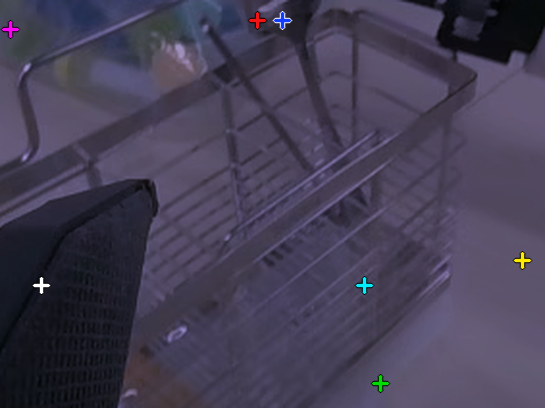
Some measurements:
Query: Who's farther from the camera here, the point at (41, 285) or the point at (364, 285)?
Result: The point at (364, 285), it's more distant.
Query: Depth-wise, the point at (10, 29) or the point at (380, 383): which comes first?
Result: The point at (380, 383).
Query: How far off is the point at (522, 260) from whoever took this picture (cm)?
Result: About 39.7 centimetres.
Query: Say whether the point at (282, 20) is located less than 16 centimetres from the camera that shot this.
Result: no
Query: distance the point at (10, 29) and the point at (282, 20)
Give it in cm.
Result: I'd say 32.3 centimetres.
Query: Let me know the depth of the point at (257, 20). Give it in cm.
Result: The point at (257, 20) sits about 30.8 centimetres away.
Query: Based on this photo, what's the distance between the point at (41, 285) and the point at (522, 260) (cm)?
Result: Estimated: 36.0 centimetres.
